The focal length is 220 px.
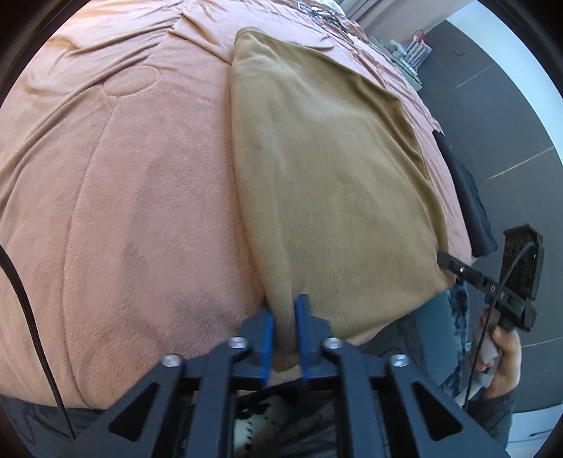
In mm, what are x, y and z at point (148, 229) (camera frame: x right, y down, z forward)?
(-75, -8, 105)

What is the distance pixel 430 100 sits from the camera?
1087mm

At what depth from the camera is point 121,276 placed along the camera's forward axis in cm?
9.2

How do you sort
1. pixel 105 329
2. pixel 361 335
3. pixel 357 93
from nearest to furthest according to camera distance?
pixel 105 329
pixel 361 335
pixel 357 93

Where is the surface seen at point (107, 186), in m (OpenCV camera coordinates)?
(-0.106, -0.035, 0.097)

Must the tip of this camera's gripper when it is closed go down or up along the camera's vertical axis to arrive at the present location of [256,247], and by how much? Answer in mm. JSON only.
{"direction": "up", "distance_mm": 33}

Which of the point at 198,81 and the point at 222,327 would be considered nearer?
the point at 222,327

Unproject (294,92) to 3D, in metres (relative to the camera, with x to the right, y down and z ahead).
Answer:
(0.011, -0.144, 0.172)

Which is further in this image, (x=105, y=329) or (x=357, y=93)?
(x=357, y=93)

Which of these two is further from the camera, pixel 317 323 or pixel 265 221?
pixel 265 221

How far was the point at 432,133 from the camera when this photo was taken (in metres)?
0.445

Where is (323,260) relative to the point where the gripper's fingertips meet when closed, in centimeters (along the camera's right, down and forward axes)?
(2.6, -2.4, 0.9)

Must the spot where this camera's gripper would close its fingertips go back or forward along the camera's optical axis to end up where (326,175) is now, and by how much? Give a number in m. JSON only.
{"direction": "forward", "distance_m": 0.028}

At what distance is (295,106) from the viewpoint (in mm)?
166

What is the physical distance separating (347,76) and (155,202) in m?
0.275

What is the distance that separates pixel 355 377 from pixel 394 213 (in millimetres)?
163

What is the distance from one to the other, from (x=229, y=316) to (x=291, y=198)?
3.25 inches

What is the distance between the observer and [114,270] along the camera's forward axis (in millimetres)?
91

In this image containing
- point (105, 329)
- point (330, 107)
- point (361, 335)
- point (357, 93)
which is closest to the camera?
point (105, 329)

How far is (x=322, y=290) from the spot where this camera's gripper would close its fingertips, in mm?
26

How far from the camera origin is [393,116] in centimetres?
23.8

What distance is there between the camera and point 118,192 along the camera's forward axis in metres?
0.100

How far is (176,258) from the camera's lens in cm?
10.9

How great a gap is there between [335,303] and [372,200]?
9.3 cm

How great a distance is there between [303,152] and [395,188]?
0.347ft

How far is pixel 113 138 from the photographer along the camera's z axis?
0.338ft

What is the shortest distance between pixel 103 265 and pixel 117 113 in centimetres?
11.5
